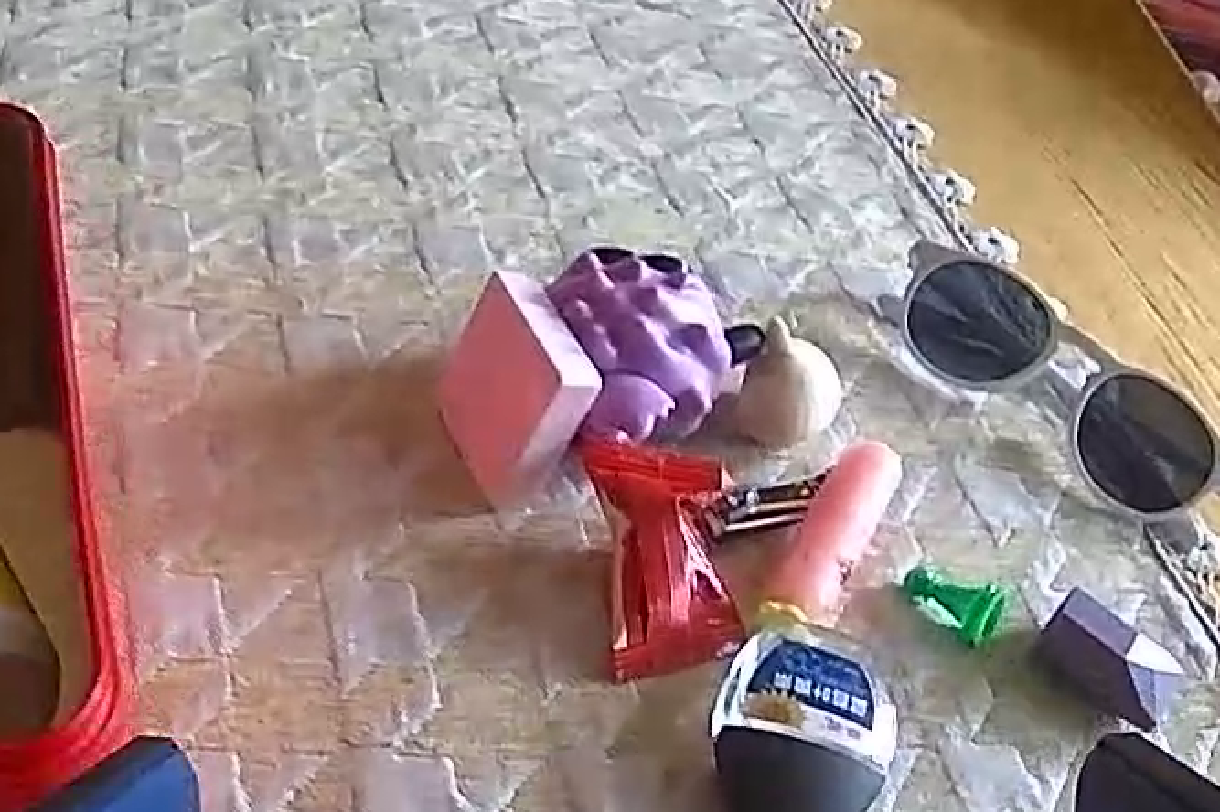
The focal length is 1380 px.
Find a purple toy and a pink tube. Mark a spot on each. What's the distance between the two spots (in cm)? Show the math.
Purple toy: at (639, 313), depth ≈ 32.3 cm
Pink tube: at (833, 534), depth ≈ 32.1 cm
Gap across the image ≈ 6.9 cm
Depth gap = 32.3 - 32.1 = 0.2 cm
Total distance = √(gap across the image² + depth gap²) = √(6.9² + 0.2²) = 6.9 cm
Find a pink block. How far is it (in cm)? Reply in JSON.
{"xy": [518, 379], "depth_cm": 31.8}
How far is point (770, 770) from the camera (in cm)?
27.5
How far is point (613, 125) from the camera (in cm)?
46.7
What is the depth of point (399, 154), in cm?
42.5
